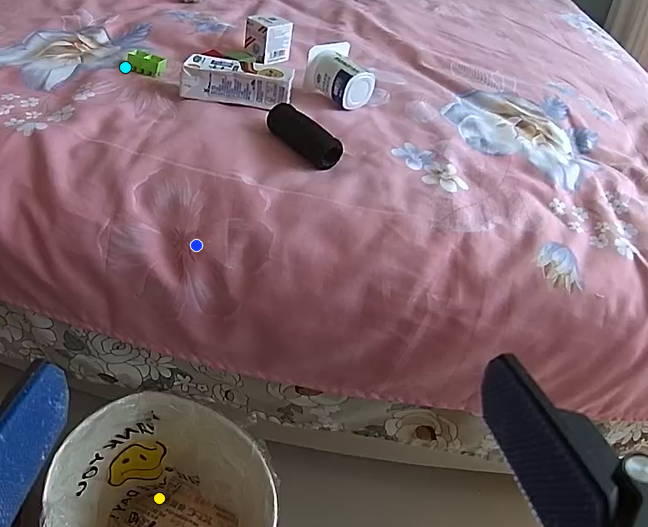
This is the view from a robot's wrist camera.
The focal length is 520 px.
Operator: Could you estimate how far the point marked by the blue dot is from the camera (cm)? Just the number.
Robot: 42.4
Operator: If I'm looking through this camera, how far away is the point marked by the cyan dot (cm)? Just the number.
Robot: 55.5
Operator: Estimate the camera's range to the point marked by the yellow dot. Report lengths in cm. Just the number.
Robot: 69.3
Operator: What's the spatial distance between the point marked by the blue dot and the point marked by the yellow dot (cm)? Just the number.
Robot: 48.1
